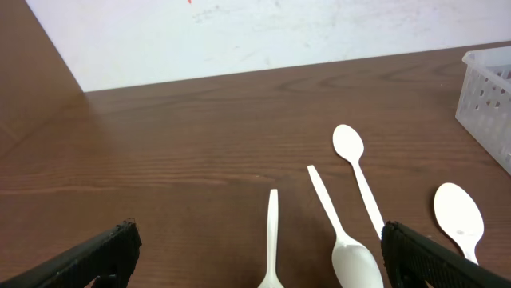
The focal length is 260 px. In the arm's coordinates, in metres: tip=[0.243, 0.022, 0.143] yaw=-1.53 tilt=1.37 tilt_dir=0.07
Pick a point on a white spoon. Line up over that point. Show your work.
White spoon: pixel (348, 144)
Where the gripper would land: below the picture
Gap right in the picture ≈ 0.103 m
Gap up in the picture ≈ 0.222 m
Picture right, in the arm's axes = (cos(yaw), sin(yaw)) = (cos(-1.53), sin(-1.53)) = (0.041, -0.999)
Picture up, in the arm's axes = (-sin(yaw), cos(yaw)) = (0.999, 0.041)
Move = gap right × picture right + gap up × picture up = 0.103 × (0.041, -0.999) + 0.222 × (0.999, 0.041) = (0.226, -0.094) m
New position = tip + move = (0.243, 0.022) + (0.226, -0.094) = (0.469, -0.072) m
Length of the move = √(0.226² + (-0.094)²) = 0.245 m
Already lined up (within 0.02 m)? 0.245 ≥ 0.02, so no
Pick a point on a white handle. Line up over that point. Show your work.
White handle: pixel (368, 198)
Where the gripper would land: below the picture
Gap right in the picture ≈ 0.102 m
Gap up in the picture ≈ 0.134 m
Picture right, in the arm's axes = (cos(yaw), sin(yaw)) = (cos(-1.53), sin(-1.53)) = (0.041, -0.999)
Picture up, in the arm's axes = (-sin(yaw), cos(yaw)) = (0.999, 0.041)
Move = gap right × picture right + gap up × picture up = 0.102 × (0.041, -0.999) + 0.134 × (0.999, 0.041) = (0.138, -0.096) m
New position = tip + move = (0.243, 0.022) + (0.138, -0.096) = (0.381, -0.074) m
Length of the move = √(0.138² + (-0.096)²) = 0.168 m
Already lined up (within 0.02 m)? 0.168 ≥ 0.02, so no
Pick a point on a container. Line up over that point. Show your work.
Container: pixel (483, 112)
Where the gripper would land: below the picture
Gap right in the picture ≈ 0.254 m
Gap up in the picture ≈ 0.208 m
Picture right, in the arm's axes = (cos(yaw), sin(yaw)) = (cos(-1.53), sin(-1.53)) = (0.041, -0.999)
Picture up, in the arm's axes = (-sin(yaw), cos(yaw)) = (0.999, 0.041)
Move = gap right × picture right + gap up × picture up = 0.254 × (0.041, -0.999) + 0.208 × (0.999, 0.041) = (0.218, -0.245) m
New position = tip + move = (0.243, 0.022) + (0.218, -0.245) = (0.461, -0.223) m
Length of the move = √(0.218² + (-0.245)²) = 0.328 m
Already lined up (within 0.02 m)? 0.328 ≥ 0.02, so no
